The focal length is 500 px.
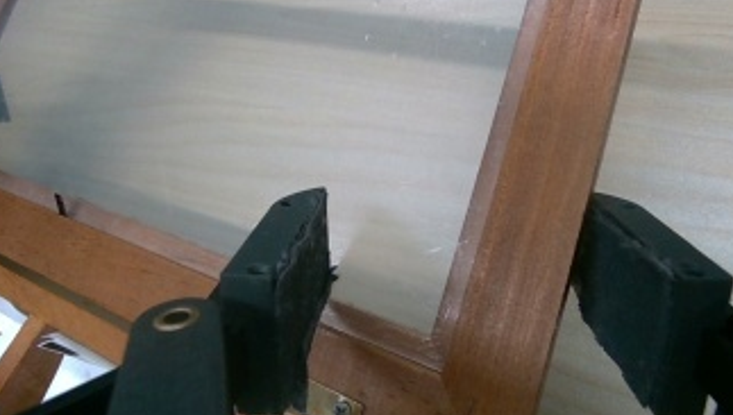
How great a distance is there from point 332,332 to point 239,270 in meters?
0.032

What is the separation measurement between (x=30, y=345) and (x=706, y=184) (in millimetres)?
199

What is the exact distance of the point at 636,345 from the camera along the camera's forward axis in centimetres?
7.1

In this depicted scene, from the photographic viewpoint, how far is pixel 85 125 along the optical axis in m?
0.267

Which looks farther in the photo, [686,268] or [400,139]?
[400,139]

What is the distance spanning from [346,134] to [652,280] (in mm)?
149

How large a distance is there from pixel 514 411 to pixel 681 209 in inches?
4.05

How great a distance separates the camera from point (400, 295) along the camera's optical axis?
16.3 centimetres

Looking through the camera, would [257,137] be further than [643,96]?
Yes

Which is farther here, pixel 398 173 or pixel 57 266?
pixel 398 173

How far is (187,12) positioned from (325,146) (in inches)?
5.61

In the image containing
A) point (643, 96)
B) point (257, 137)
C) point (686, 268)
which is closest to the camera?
point (686, 268)

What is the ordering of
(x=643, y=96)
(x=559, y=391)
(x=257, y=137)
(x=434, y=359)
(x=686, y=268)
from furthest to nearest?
(x=257, y=137) → (x=643, y=96) → (x=559, y=391) → (x=434, y=359) → (x=686, y=268)

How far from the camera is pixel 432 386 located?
8.7 centimetres

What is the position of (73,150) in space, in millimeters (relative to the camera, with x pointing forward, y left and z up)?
(260, 146, 29)

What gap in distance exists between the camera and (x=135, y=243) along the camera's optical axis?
0.471 ft

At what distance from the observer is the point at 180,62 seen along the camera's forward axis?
0.863 feet

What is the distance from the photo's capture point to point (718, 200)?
0.459 feet

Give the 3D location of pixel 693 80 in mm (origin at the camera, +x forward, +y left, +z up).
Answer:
(159, -113, 44)

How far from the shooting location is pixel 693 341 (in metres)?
0.064

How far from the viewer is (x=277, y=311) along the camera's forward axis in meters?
0.071

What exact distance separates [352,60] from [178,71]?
0.099 meters

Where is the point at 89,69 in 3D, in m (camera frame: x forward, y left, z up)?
(0.289, 0.155, 0.078)
